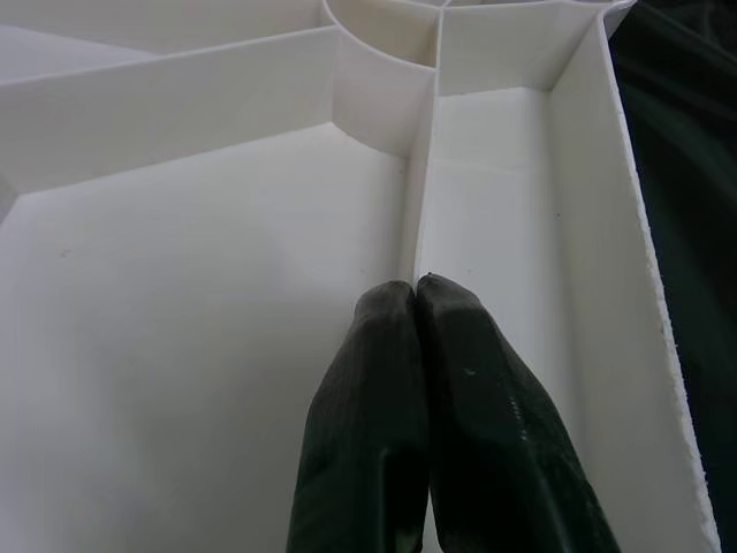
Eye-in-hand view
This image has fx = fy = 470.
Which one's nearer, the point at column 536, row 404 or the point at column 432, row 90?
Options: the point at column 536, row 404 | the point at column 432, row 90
the point at column 536, row 404
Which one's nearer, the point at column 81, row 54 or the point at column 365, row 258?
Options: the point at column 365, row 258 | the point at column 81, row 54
the point at column 365, row 258
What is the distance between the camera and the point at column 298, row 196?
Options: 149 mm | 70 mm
149 mm
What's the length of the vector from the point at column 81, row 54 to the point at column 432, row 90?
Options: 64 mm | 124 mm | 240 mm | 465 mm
124 mm
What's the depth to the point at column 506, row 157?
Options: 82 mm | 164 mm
164 mm
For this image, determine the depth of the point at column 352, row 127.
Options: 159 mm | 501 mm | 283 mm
159 mm
